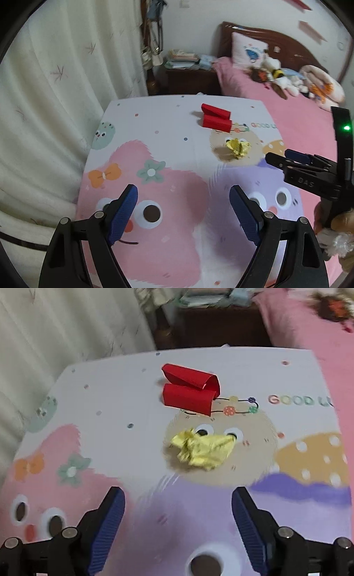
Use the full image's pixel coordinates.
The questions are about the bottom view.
Depth ordering question: the crumpled yellow wrapper at (203, 448) in front of the cartoon tablecloth at (115, 378) relative to the camera? Yes or no? yes
Is the point at (230, 399) or is the dark nightstand at (220, 321) the farther one from the camera? the dark nightstand at (220, 321)
Would you say the point at (205, 483) sits under 20 centimetres away from the camera? Yes or no? no
Estimate depth: the point at (48, 358). In centimeters, please. Roughly is fine. Say it as you would aloud. fifty-two centimetres
Length of the straight line joining the cartoon tablecloth at (115, 378) and the point at (297, 376) in centimeters? Roughly is fine. Say it as you would aloud. thirty-eight centimetres
does the point at (118, 374) exceed 100 centimetres in distance from the camera
Yes or no? no
Please determine whether the point at (297, 376) is closer to the camera than the point at (207, 545). Yes or no? no
What depth would a depth sensor at the camera report for the point at (194, 512) in centimeters? Roughly is fine. Say it as you would aloud. twenty-six centimetres
